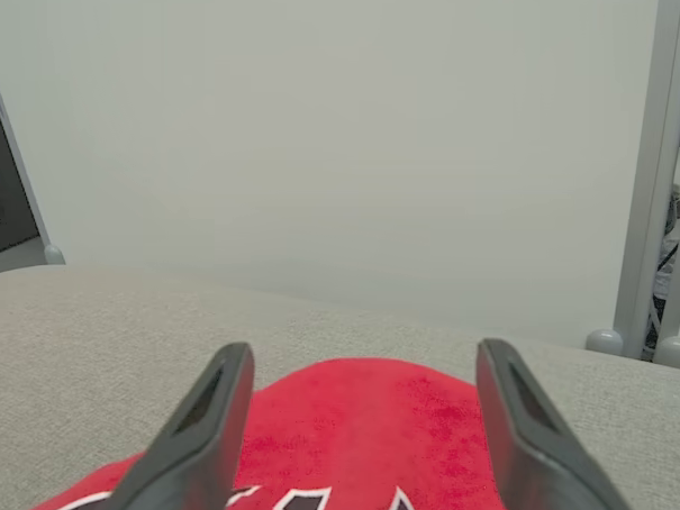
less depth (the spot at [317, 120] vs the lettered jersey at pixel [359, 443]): the lettered jersey at pixel [359, 443]
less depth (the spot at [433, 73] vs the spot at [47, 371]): the spot at [47, 371]
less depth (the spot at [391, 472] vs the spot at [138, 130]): the spot at [391, 472]
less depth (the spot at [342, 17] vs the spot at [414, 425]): the spot at [414, 425]
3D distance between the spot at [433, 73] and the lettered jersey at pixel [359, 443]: 19.6 inches
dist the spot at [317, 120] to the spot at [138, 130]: 12.0 inches
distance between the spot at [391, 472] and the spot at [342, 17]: 22.0 inches
